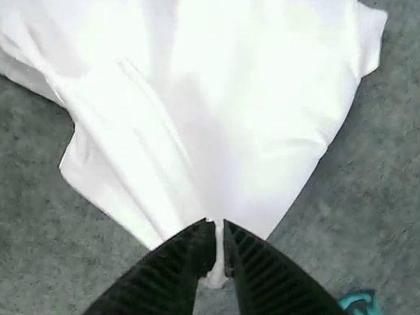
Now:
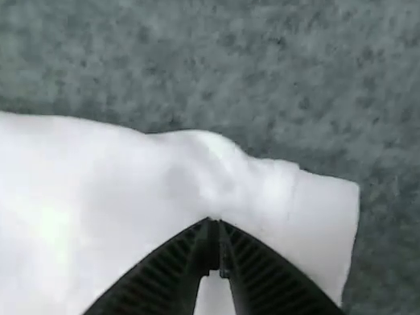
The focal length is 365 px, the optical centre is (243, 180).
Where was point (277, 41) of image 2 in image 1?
out of view
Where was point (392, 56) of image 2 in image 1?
out of view
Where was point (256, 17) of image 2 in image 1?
out of view
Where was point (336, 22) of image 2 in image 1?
out of view
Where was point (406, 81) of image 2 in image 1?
out of view
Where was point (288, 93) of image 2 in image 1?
out of view
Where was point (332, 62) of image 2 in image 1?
out of view
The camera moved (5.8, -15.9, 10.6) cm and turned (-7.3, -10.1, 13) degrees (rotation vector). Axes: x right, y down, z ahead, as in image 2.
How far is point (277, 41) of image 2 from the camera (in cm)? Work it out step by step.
Same point in image 1: out of view, so can't triangulate
Estimated depth: about 10.3 cm
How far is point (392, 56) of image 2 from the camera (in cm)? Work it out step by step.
Same point in image 1: out of view, so can't triangulate
Estimated depth: about 10.5 cm
